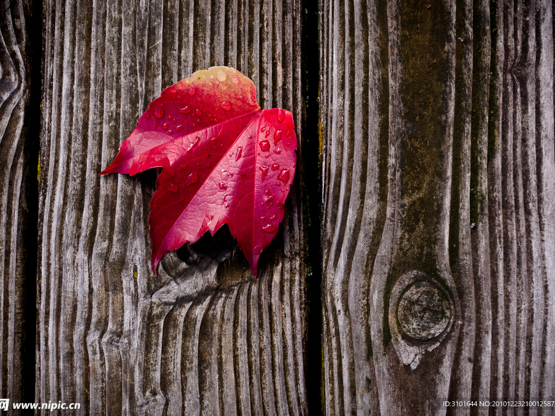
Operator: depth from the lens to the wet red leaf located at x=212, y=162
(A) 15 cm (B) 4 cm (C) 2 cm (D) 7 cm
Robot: (A) 15 cm
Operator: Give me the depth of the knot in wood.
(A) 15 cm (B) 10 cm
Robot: (A) 15 cm
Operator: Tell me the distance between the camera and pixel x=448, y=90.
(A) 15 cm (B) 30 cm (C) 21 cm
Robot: (A) 15 cm
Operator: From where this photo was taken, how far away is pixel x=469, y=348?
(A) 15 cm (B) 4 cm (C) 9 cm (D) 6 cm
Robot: (A) 15 cm
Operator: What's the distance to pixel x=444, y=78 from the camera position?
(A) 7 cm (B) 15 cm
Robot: (B) 15 cm
